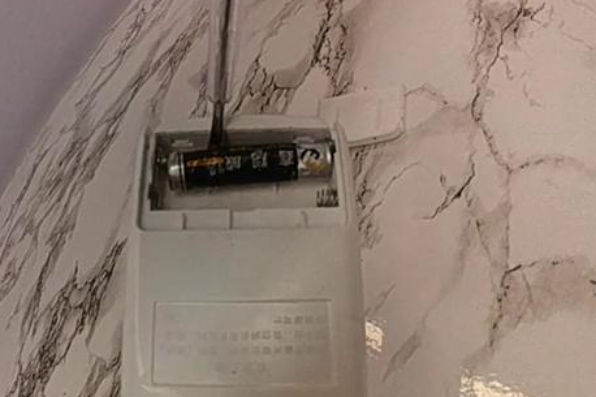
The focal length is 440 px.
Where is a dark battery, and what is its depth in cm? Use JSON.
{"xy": [223, 167], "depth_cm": 10.9}
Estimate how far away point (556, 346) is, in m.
0.11
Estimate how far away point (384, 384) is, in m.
0.14
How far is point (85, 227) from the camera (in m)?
0.33
